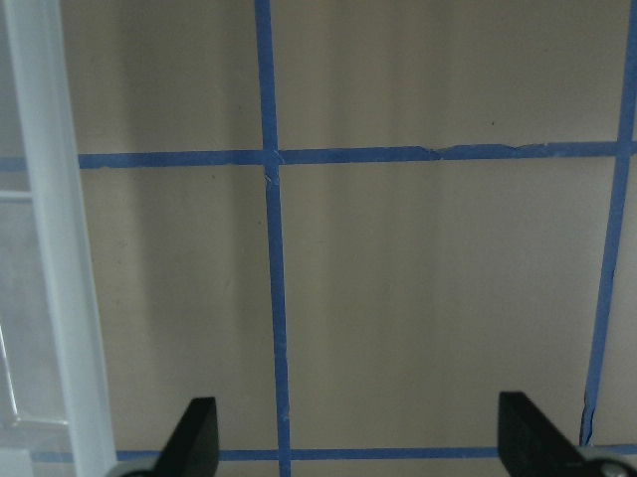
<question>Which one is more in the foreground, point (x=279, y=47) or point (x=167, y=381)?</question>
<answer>Point (x=279, y=47).</answer>
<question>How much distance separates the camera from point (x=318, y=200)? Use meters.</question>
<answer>0.324 m.</answer>
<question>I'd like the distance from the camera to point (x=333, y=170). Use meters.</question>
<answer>0.318 m.</answer>
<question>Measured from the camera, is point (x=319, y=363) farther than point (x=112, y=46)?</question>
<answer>Yes.</answer>
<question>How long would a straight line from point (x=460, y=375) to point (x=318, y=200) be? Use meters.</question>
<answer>0.173 m.</answer>
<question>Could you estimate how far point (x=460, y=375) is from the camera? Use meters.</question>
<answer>0.355 m.</answer>
